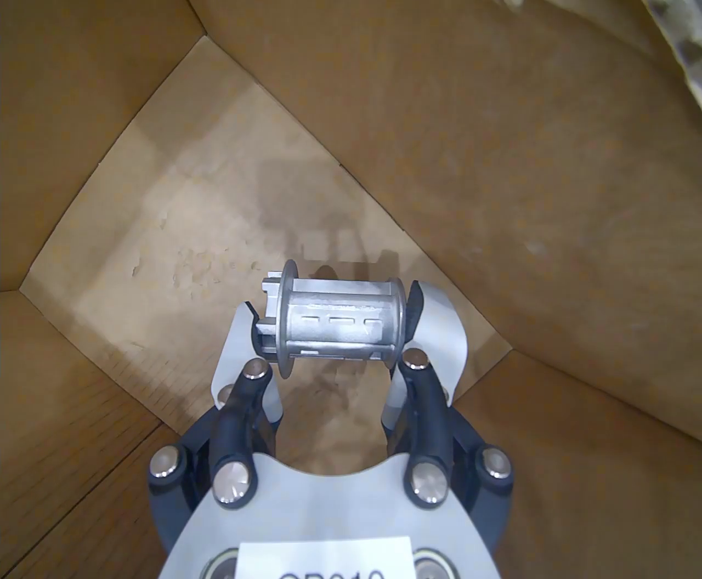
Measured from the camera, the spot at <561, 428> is 126 mm away.
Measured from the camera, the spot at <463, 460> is 71 mm away.
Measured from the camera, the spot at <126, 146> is 161 mm away.
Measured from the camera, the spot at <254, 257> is 173 mm away.
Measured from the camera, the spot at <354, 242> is 173 mm away.
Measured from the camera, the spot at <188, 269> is 172 mm away.
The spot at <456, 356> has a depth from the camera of 87 mm.
